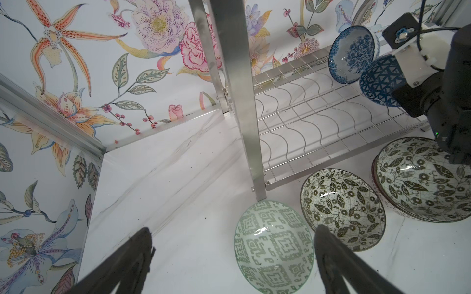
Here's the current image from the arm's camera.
<question>Measure how far the pale green patterned bowl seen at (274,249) is from the gripper's fingertips.</question>
<answer>Around 24.2 centimetres, I'd say.</answer>
<question>Relative to my gripper, is the shiny two-tier steel dish rack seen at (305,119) on the left or the right?</question>
<answer>From what I can see, right.</answer>
<question>Is the shiny two-tier steel dish rack beyond where the jaws end up after a 18 centimetres advance along their pointing direction? (yes/no)</question>
<answer>Yes</answer>
